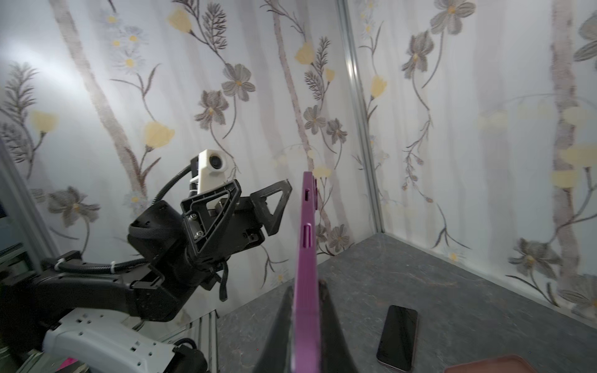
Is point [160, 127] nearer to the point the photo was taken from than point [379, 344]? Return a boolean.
False
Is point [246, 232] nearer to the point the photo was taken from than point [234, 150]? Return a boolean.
True
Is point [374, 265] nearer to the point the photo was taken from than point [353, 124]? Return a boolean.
True
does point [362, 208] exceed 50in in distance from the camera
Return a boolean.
False
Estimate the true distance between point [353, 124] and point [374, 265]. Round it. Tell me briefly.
Straight-line distance, point [353, 124] to point [374, 265]: 21in.
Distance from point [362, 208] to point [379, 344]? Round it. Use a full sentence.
Measured in 3D, the distance from point [379, 344] to point [362, 208] is 21in.
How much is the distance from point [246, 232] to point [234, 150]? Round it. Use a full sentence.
The straight-line distance between point [246, 232] and point [234, 150] is 19in.
